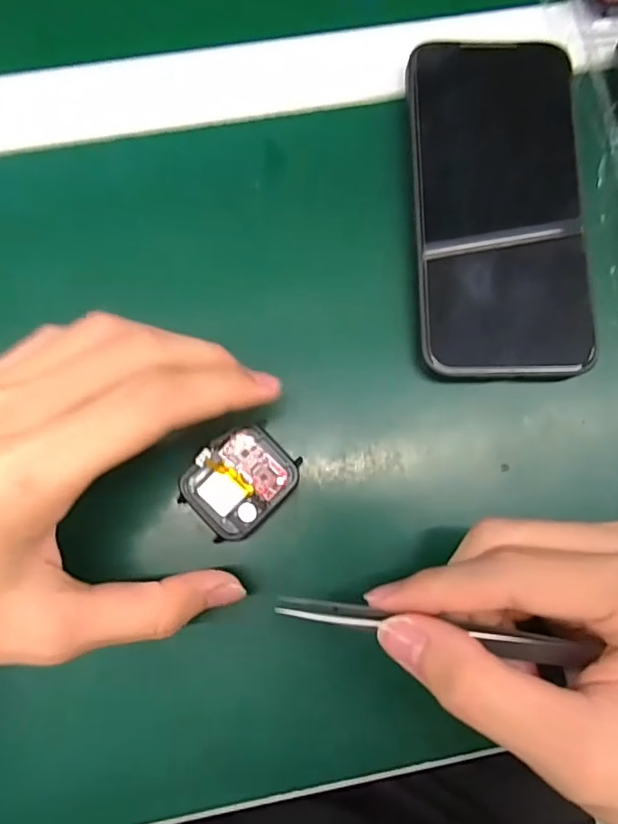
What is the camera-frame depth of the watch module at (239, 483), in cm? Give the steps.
Edge pixels: (274, 440), (200, 519)
Actual size across the view ≈ 4.6 cm
Size in the image = sqrt((274 - 200)^2 + (519 - 440)^2) = 108 px
Focal length ≈ 540 px
Distance = focal length * actual size / size in the image = 540 * 4.6 / 108 = 23.0 cm
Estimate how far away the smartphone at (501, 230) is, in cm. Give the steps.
Edge pixels: (490, 44), (510, 378)
Actual size across the view ≈ 15.5 cm
Size in the image = sqrt((510 - 490)^2 + (378 - 44)^2) = 335 px
Distance = focal length * actual size / size in the image = 540 * 15.5 / 335 = 25.0 cm
